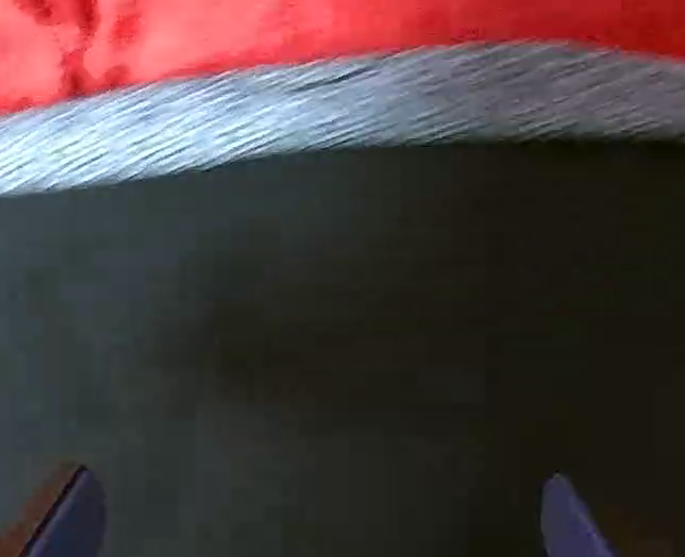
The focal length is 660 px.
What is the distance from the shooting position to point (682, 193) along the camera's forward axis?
18.1 centimetres

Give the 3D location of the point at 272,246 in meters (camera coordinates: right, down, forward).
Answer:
(-0.019, -0.009, 0.178)

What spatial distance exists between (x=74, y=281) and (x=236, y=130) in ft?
0.209

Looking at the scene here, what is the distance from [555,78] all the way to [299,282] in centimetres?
9.6

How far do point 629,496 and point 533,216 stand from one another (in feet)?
0.267

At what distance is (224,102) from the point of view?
0.183 metres

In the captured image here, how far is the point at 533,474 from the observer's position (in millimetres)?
158

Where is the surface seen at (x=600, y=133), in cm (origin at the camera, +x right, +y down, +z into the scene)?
(7.8, -4.4, 18.4)

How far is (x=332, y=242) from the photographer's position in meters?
0.179

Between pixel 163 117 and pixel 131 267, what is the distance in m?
0.045

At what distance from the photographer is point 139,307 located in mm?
174

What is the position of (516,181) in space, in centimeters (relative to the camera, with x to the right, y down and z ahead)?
(5.0, -2.8, 18.3)

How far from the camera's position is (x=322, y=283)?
6.90 inches

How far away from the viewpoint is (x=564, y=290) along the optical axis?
0.173 meters

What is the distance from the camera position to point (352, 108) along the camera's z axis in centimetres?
18.3

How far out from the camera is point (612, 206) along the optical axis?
0.592 ft

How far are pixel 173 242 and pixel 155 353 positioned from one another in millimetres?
32
